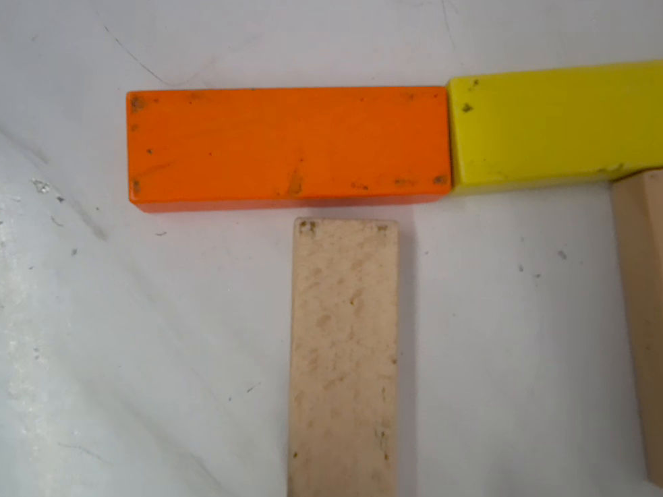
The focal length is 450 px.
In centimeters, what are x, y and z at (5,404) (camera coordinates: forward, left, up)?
(12.3, 9.4, -4.2)

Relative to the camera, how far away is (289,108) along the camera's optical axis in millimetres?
129

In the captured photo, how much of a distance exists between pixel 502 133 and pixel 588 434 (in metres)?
0.091

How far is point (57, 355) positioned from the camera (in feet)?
0.414

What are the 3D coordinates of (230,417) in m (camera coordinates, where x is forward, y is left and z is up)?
(0.130, 0.030, -0.047)

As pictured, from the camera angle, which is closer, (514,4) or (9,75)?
(9,75)

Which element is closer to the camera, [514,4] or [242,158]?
[242,158]

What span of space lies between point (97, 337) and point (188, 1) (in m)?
0.098

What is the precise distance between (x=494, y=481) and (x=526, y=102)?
0.105 m

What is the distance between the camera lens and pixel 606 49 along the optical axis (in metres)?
0.158

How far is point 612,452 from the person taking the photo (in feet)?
0.462

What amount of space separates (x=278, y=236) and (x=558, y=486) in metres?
0.113

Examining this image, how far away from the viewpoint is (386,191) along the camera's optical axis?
0.130 m

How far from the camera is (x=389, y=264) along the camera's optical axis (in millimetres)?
126

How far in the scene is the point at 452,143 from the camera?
0.441 ft

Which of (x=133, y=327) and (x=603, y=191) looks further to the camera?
(x=603, y=191)

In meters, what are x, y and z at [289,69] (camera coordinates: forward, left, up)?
(0.145, 0.013, 0.051)

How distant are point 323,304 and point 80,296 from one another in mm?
71

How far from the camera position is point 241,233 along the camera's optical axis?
136mm

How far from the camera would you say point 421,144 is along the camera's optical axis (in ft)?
0.433

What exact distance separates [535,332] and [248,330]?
0.089 m
